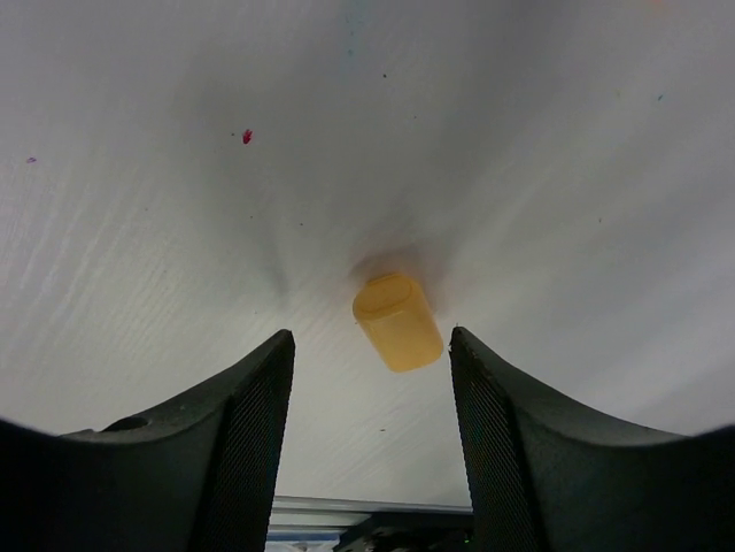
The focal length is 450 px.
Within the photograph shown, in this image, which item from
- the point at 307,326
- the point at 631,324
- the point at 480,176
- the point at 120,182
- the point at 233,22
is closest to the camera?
the point at 233,22

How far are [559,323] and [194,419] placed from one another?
0.167m

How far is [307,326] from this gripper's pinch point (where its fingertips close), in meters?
0.028

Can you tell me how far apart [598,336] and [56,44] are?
22.4cm

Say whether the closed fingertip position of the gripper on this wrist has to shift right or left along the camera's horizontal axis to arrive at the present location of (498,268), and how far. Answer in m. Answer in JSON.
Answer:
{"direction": "right", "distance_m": 0.047}

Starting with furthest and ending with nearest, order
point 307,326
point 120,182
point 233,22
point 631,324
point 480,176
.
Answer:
point 631,324
point 307,326
point 480,176
point 120,182
point 233,22

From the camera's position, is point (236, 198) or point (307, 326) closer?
point (236, 198)

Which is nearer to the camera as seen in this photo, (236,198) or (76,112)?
(76,112)

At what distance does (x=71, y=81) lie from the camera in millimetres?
91

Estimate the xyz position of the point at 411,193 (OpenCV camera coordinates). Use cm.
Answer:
(1.1, -2.4, 13.0)

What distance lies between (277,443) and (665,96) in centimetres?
14.3

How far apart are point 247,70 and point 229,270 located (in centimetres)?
6.2

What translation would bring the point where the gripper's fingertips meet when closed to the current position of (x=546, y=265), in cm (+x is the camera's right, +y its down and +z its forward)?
(6.5, -2.3, 1.7)

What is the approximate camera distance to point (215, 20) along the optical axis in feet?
0.291

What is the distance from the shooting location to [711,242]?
0.176 metres

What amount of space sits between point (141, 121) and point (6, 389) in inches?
4.88

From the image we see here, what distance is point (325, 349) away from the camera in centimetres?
17.8

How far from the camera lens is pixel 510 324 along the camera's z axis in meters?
0.191

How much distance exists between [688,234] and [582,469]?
0.153m

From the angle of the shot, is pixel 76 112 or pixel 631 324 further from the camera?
pixel 631 324

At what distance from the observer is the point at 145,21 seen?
0.283 ft

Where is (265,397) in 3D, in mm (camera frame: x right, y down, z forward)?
(-27, 29, 110)

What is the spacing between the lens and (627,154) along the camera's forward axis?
0.441ft

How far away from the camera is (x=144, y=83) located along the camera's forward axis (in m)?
0.094

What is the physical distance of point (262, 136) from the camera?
10.8 cm

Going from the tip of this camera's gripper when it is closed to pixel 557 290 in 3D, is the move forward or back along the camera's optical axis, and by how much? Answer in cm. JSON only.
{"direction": "forward", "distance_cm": 3.0}

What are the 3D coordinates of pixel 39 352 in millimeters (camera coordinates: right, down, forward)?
(-111, 25, 148)
